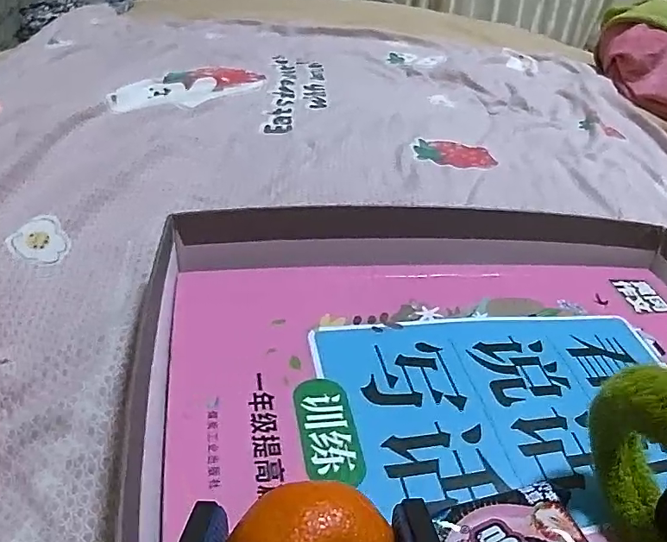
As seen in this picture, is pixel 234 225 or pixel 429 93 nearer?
pixel 234 225

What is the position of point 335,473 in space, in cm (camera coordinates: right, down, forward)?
(0.1, 6.4, 16.2)

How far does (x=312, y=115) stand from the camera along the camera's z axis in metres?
0.460

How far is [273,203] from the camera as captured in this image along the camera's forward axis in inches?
12.79

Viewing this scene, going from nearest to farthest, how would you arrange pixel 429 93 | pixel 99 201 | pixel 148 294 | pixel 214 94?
pixel 148 294, pixel 99 201, pixel 214 94, pixel 429 93

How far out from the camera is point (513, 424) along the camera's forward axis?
0.601 ft

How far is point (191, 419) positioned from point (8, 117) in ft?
1.342

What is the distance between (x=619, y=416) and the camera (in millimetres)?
131

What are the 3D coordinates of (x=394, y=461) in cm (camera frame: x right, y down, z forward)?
(2.1, 6.2, 16.8)

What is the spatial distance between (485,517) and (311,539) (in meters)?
0.049

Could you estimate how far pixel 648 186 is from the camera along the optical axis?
448mm

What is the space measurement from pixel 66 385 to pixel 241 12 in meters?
1.067

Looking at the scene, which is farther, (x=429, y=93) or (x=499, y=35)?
(x=499, y=35)

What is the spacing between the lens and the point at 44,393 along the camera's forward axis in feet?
0.594

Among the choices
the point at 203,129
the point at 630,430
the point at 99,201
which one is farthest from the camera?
the point at 203,129

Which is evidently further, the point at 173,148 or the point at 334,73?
the point at 334,73

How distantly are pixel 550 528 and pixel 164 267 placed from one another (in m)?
0.179

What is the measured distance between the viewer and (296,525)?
9.7 cm

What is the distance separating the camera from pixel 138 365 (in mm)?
163

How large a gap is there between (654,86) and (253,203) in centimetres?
84.7

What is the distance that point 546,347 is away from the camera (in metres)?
0.226

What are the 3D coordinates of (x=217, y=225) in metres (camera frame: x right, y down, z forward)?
(-0.056, -0.023, 0.255)

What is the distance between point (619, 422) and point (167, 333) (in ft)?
0.558
